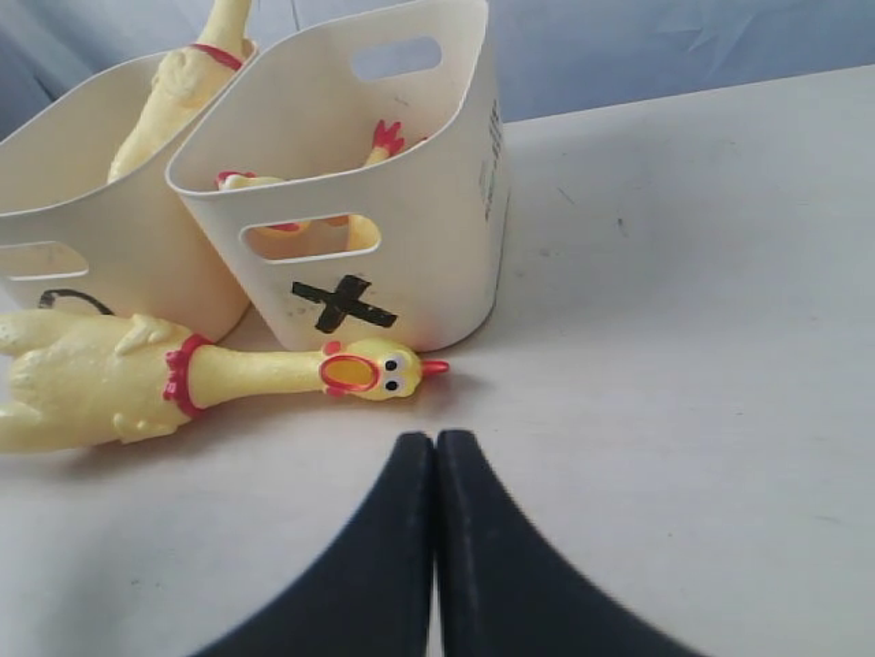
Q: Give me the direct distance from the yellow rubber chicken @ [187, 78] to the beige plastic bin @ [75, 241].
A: roughly 6.3 inches
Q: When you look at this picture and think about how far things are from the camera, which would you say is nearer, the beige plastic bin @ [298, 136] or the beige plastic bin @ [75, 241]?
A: The beige plastic bin @ [75, 241], by the look of it.
